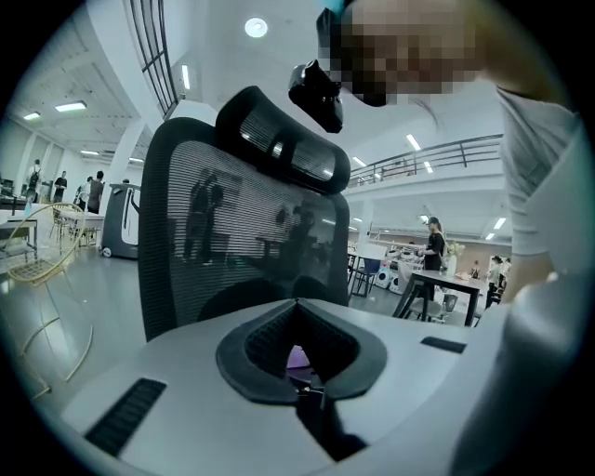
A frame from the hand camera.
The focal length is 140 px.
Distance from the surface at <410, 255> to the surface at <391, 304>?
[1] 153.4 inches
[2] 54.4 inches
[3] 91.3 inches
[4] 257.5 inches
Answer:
[2] 54.4 inches
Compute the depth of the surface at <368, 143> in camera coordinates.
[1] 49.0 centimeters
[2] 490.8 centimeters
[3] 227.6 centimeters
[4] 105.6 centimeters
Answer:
[2] 490.8 centimeters
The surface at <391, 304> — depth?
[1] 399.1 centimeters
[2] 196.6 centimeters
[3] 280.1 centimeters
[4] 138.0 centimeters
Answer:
[2] 196.6 centimeters
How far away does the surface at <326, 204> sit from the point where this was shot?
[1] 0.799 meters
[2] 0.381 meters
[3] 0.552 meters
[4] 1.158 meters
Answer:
[2] 0.381 meters
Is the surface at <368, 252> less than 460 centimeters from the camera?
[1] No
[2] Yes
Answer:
[2] Yes
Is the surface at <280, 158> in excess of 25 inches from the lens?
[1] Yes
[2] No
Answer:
[2] No
